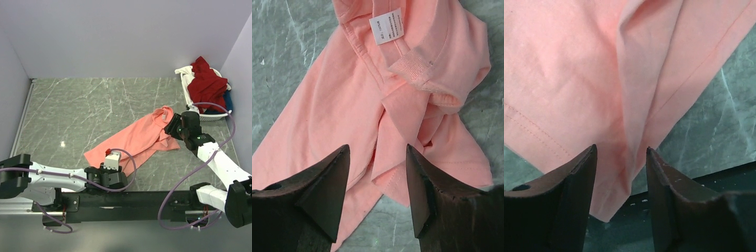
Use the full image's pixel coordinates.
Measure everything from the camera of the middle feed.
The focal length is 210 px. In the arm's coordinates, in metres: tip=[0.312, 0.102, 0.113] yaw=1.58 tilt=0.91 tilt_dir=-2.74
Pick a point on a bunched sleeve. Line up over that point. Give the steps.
Bunched sleeve: pixel (432, 84)
Spot straight below the gripper: (400, 143)
Offset right in the picture ≈ 0.033 m
Offset up in the picture ≈ 0.048 m
Picture right, in the arm's axes = (cos(yaw), sin(yaw)) = (cos(1.58), sin(1.58)) = (-0.009, 1.000)
Picture up, in the arm's axes = (-sin(yaw), cos(yaw)) = (-1.000, -0.009)
Move = offset right × picture right + offset up × picture up = 0.033 × (-0.009, 1.000) + 0.048 × (-1.000, -0.009) = (-0.048, 0.033) m
Goal = tip + move = (0.312, 0.102) + (-0.048, 0.033) = (0.264, 0.135) m
Length of the move = √((-0.048)² + 0.033²) = 0.058 m
Lined up before moving (within 0.02 m)? 0.058 ≥ 0.02, so no
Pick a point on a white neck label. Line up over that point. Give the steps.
White neck label: pixel (386, 25)
Spot straight below the gripper: (400, 143)
Offset right in the picture ≈ -0.016 m
Offset up in the picture ≈ 0.109 m
Picture right, in the arm's axes = (cos(yaw), sin(yaw)) = (cos(1.58), sin(1.58)) = (-0.009, 1.000)
Picture up, in the arm's axes = (-sin(yaw), cos(yaw)) = (-1.000, -0.009)
Move = offset right × picture right + offset up × picture up = -0.016 × (-0.009, 1.000) + 0.109 × (-1.000, -0.009) = (-0.109, -0.017) m
Goal = tip + move = (0.312, 0.102) + (-0.109, -0.017) = (0.203, 0.085) m
Length of the move = √((-0.109)² + (-0.017)²) = 0.110 m
Lined up before moving (within 0.02 m)? 0.110 ≥ 0.02, so no
